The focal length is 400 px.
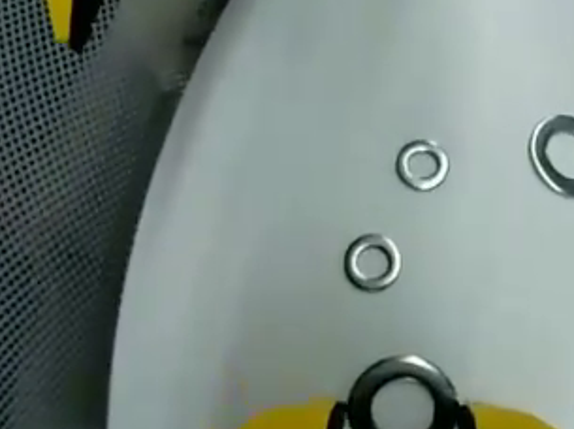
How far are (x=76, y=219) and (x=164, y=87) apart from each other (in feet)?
0.26

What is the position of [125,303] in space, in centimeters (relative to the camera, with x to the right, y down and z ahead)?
(-6.8, 3.5, 15.3)

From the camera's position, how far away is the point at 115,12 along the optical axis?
0.17 meters

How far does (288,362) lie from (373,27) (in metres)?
0.14

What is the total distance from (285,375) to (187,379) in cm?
3.8

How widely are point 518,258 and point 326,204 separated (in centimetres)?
7.1

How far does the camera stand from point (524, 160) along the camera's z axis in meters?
0.13

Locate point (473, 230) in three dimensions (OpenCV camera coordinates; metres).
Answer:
(0.063, 0.005, 0.127)

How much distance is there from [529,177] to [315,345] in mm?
98

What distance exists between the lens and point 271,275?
0.459 ft

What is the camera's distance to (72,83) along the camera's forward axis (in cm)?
16.2

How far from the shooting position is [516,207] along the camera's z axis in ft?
0.41

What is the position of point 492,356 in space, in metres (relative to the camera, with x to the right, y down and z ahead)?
(0.066, 0.047, 0.113)

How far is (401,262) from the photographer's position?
0.13m

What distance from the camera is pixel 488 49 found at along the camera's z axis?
14.6 centimetres

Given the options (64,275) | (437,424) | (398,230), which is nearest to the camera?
(437,424)

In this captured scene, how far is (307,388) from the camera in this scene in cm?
12.5

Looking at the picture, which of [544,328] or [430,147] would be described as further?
[430,147]

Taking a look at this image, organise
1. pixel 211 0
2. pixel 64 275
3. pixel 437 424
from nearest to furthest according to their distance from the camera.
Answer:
pixel 437 424 < pixel 64 275 < pixel 211 0

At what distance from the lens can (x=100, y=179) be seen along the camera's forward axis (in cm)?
17.6

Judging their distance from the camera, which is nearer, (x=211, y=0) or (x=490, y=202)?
(x=490, y=202)

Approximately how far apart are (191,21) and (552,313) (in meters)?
0.22

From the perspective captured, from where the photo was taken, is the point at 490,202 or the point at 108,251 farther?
the point at 108,251
